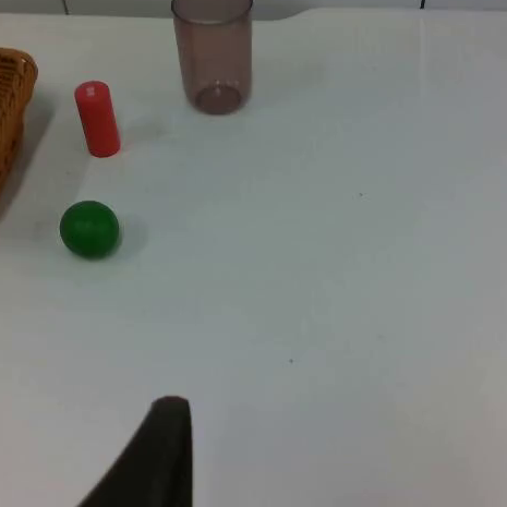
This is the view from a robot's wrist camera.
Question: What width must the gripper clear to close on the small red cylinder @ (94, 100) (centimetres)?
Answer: 2.8

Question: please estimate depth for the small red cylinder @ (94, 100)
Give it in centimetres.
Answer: 55.3

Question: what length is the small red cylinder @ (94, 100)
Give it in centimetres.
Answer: 6.7

